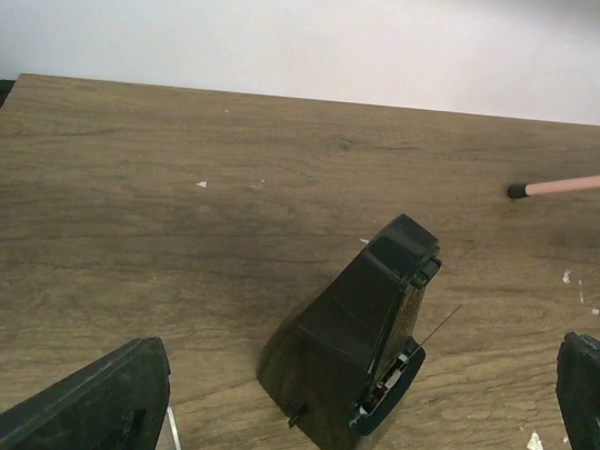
does the black metronome at (339, 366) fall within 0.08 metres of gripper tips
Return a boolean.

False

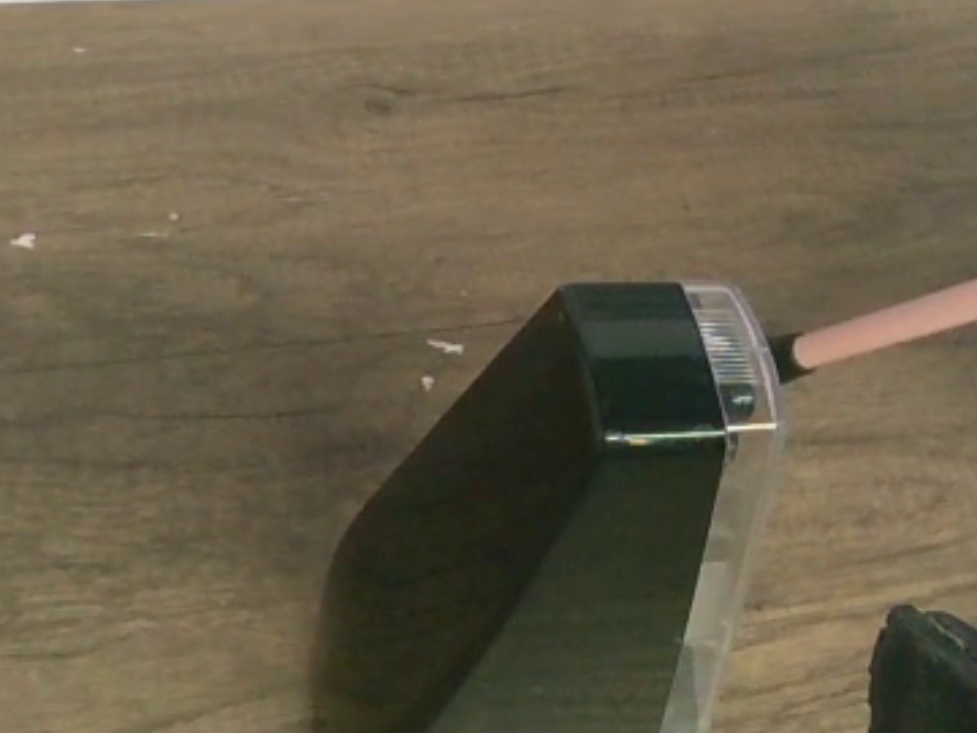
does the metronome at (533, 606) fall within 0.089 metres of gripper tips
Return a boolean.

False

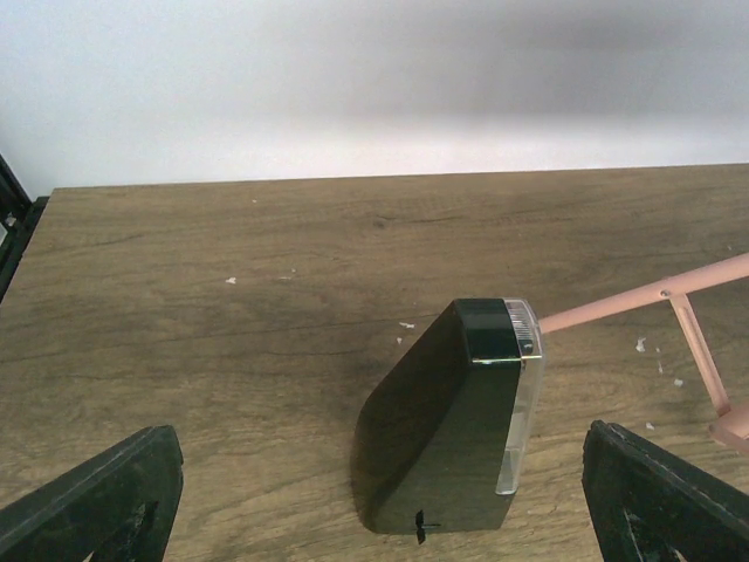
does the black metronome at (442, 427) fall within 0.29 metres of gripper tips
Return a boolean.

True

